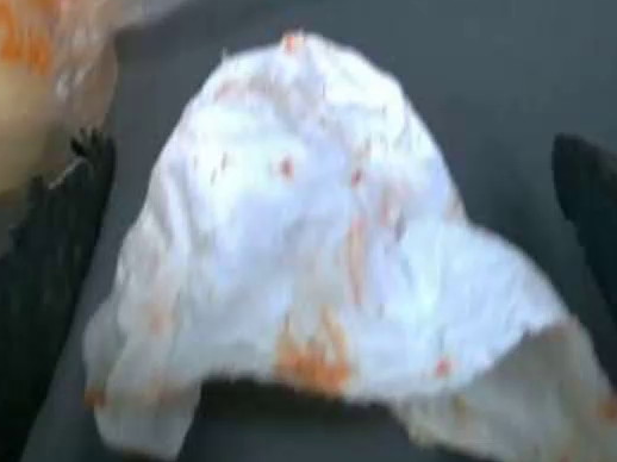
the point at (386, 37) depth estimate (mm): 160
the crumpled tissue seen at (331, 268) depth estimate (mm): 88
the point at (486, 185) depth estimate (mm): 136
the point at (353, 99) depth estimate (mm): 105
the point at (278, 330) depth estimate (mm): 85
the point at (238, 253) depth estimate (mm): 88
